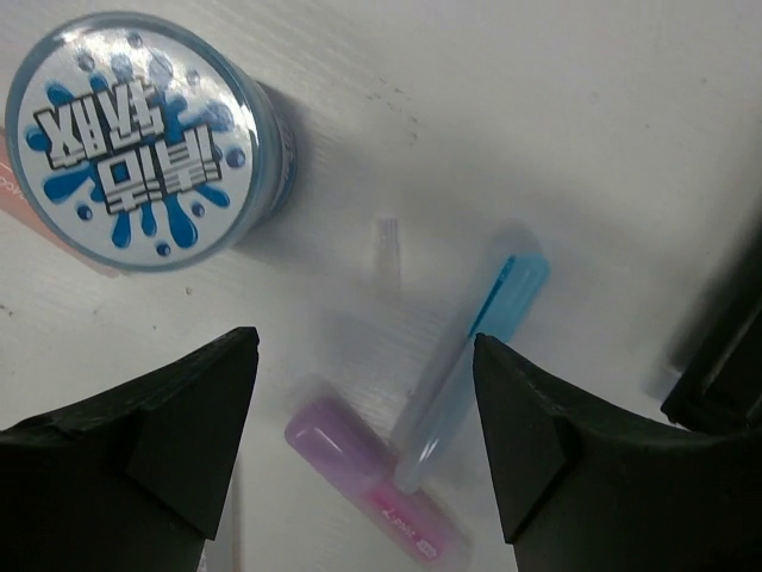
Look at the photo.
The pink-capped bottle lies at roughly 20 centimeters from the camera.
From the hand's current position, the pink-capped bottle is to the left.
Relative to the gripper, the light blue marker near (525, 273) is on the right.
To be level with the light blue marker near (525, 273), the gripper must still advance 4 centimeters.
